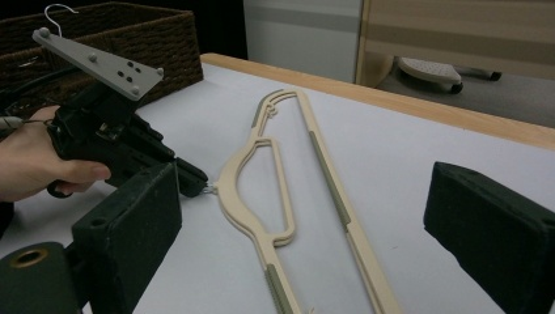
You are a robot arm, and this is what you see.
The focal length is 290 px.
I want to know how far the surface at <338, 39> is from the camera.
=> 147.2 cm.
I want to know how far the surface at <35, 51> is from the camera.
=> 33.6 cm.
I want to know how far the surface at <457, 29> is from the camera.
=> 118.3 cm.
